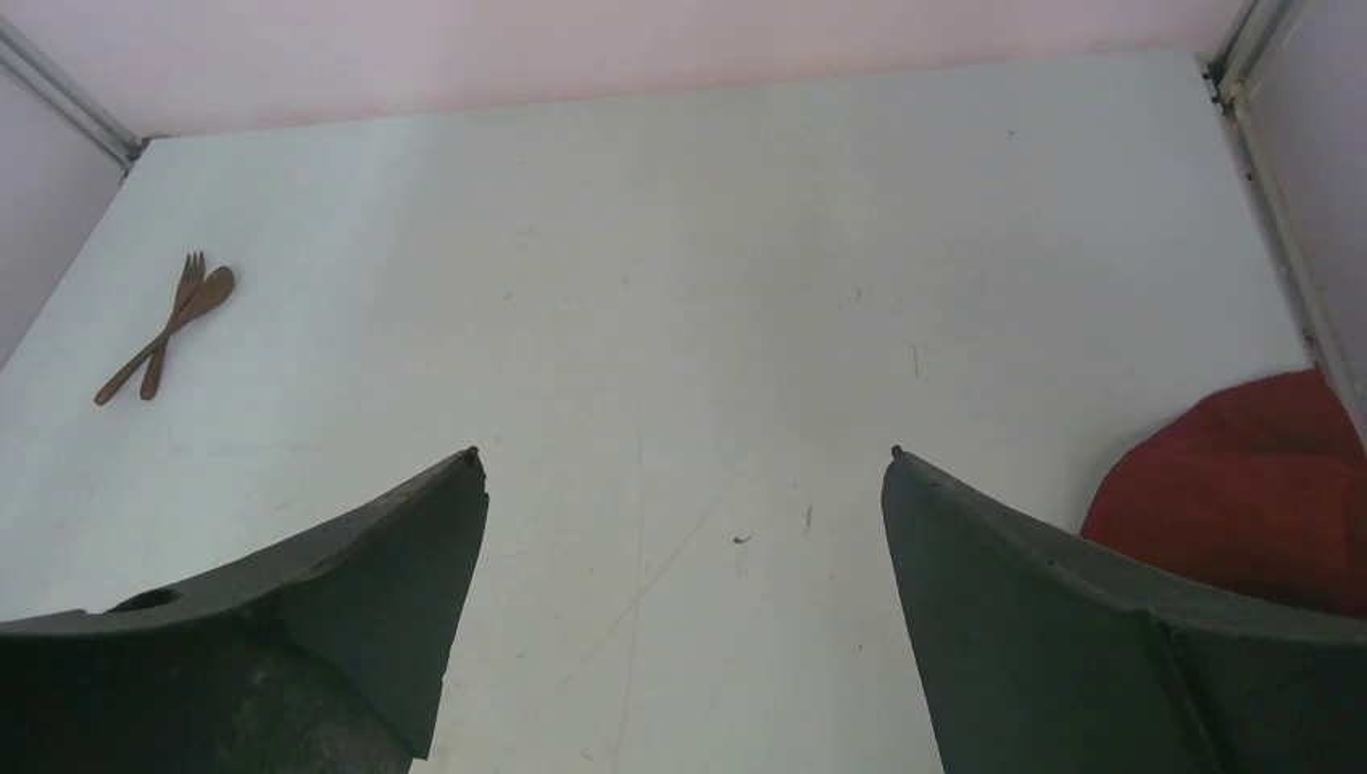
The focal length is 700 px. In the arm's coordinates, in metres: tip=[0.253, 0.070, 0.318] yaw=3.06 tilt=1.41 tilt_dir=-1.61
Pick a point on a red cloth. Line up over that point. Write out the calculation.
Red cloth: at (1232, 500)
Spot straight below the gripper: (790, 665)
Error right in the picture ≈ 0.255 m
Error up in the picture ≈ 0.075 m
Picture right, in the arm's axes = (cos(yaw), sin(yaw)) = (cos(3.06), sin(3.06)) = (-0.997, 0.082)
Picture up, in the arm's axes = (-sin(yaw), cos(yaw)) = (-0.082, -0.997)
Move = error right · picture right + error up · picture up = 0.255 · (-0.997, 0.082) + 0.075 · (-0.082, -0.997) = (-0.260, -0.054) m
Goal = tip + move = (0.253, 0.070) + (-0.260, -0.054) = (-0.007, 0.016) m
Length of the move = √((-0.260)² + (-0.054)²) = 0.266 m
Lined up before the move (within 0.02 m)? 0.266 ≥ 0.02, so no
